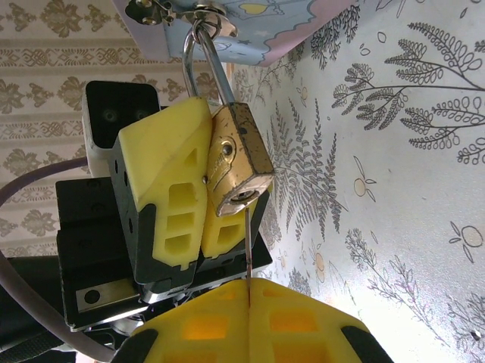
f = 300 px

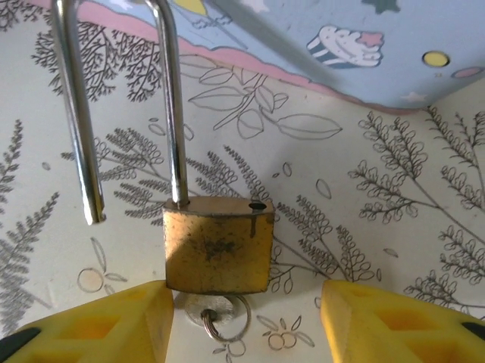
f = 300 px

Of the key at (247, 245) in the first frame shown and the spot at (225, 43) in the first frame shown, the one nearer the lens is the key at (247, 245) in the first frame shown.
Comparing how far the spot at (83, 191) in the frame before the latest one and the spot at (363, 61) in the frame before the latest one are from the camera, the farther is the spot at (83, 191) in the frame before the latest one.
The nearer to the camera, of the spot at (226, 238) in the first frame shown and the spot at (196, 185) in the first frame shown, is the spot at (196, 185) in the first frame shown.
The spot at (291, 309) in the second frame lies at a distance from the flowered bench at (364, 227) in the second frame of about 4cm.
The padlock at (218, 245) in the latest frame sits 8cm from the camera.
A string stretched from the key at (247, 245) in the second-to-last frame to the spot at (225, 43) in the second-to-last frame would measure 9cm.
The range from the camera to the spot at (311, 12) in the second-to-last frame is 11cm.
